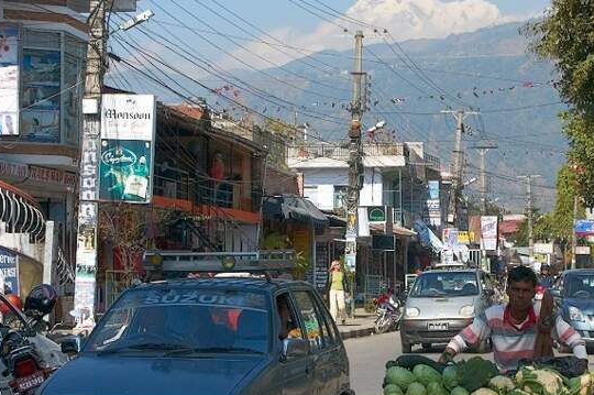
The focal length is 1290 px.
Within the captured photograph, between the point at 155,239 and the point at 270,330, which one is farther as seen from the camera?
the point at 155,239

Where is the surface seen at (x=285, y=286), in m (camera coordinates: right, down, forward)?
(-0.10, 0.77, 11.14)

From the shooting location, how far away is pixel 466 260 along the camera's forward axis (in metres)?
70.3

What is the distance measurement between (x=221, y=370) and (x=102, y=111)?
44.9 ft

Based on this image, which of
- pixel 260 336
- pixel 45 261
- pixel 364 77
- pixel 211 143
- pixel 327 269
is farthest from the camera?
pixel 327 269

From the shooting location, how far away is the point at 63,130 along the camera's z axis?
1175 inches

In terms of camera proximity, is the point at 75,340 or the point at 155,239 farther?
the point at 155,239

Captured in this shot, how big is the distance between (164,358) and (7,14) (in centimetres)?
2127

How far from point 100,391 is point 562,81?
12365 millimetres

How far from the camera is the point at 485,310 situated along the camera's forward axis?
8854 mm

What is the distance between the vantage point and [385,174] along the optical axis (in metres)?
69.0

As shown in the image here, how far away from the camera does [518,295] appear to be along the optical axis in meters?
8.57

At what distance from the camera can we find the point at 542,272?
67982 millimetres

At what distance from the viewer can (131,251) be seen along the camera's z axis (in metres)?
32.5

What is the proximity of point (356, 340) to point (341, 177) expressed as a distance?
32222 millimetres

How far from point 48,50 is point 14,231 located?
4.91 m

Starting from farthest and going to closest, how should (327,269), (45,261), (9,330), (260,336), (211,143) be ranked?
(327,269), (211,143), (45,261), (9,330), (260,336)

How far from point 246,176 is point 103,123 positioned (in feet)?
72.7

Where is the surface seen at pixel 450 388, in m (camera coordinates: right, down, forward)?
(0.89, 1.11, 7.45)

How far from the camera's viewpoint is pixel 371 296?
59267 mm

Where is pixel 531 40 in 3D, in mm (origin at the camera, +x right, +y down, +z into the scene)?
(3653, -2447, 20047)

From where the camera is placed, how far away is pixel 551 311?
28.6ft

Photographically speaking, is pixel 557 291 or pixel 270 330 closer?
pixel 270 330
